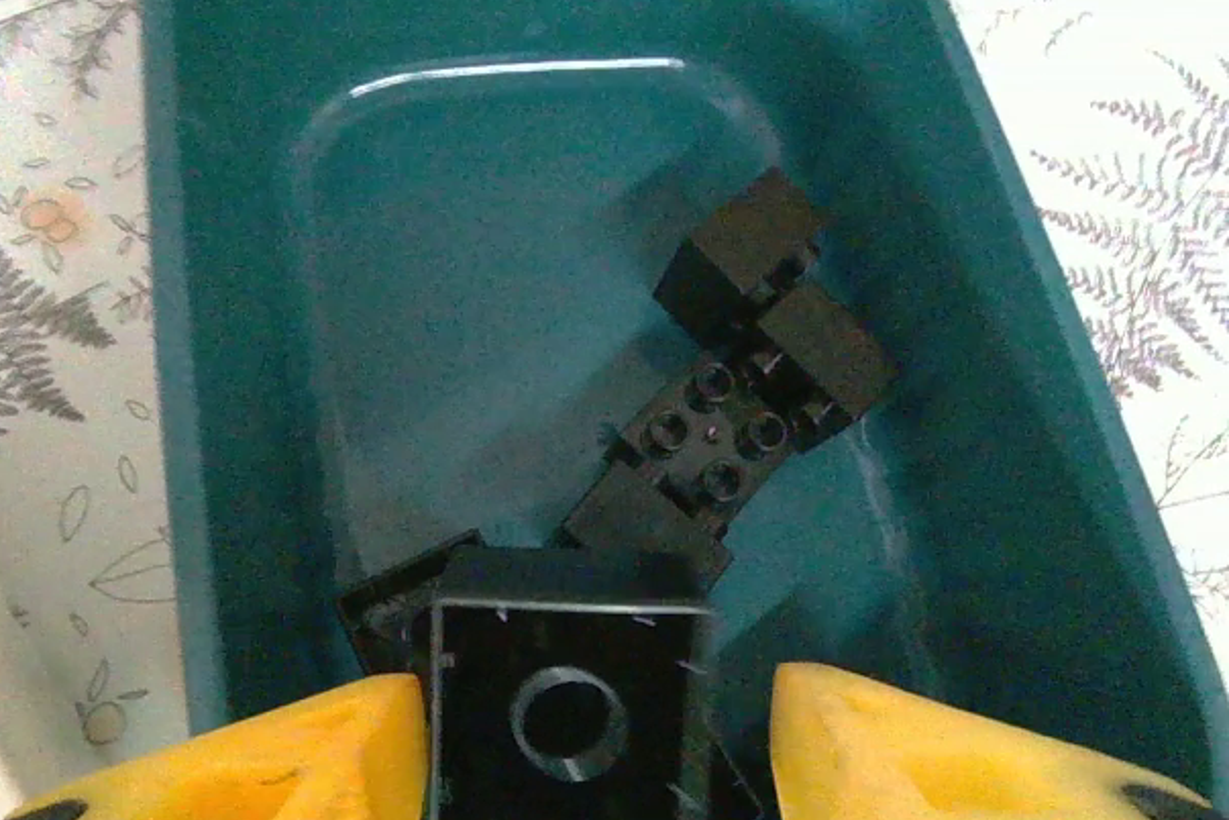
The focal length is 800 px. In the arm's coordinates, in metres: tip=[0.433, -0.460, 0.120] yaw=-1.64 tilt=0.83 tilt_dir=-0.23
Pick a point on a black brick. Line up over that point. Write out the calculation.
Black brick: at (567, 725)
Where the gripper would land: (599, 710)
Gap right in the image: about -0.003 m
Gap up in the image: about -0.002 m
Image right, in the arm's axes = (cos(yaw), sin(yaw)) = (cos(-1.64), sin(-1.64)) = (-0.069, -0.998)
Image up, in the arm's axes = (-sin(yaw), cos(yaw)) = (0.998, -0.069)
Move = gap right * image right + gap up * image up = -0.003 * (-0.069, -0.998) + (-0.002) * (0.998, -0.069) = (-0.002, 0.003) m
Target = tip + move = (0.433, -0.460) + (-0.002, 0.003) = (0.431, -0.457) m
Distance to move = sqrt((-0.002)^2 + 0.003^2) = 0.004 m
Lined up already (within 0.02 m)? 0.004 < 0.02, so yes
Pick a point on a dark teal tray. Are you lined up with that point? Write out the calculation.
Dark teal tray: at (231, 337)
Where the gripper would land: (599, 710)
Gap right in the image: about -0.060 m
Gap up in the image: about 0.065 m
Image right, in the arm's axes = (cos(yaw), sin(yaw)) = (cos(-1.64), sin(-1.64)) = (-0.069, -0.998)
Image up, in the arm's axes = (-sin(yaw), cos(yaw)) = (0.998, -0.069)
Move = gap right * image right + gap up * image up = -0.060 * (-0.069, -0.998) + 0.065 * (0.998, -0.069) = (0.069, 0.055) m
Target = tip + move = (0.433, -0.460) + (0.069, 0.055) = (0.502, -0.405) m
Distance to move = sqrt(0.069^2 + 0.055^2) = 0.088 m
Lined up (within 0.02 m)? 0.088 >= 0.02, so no
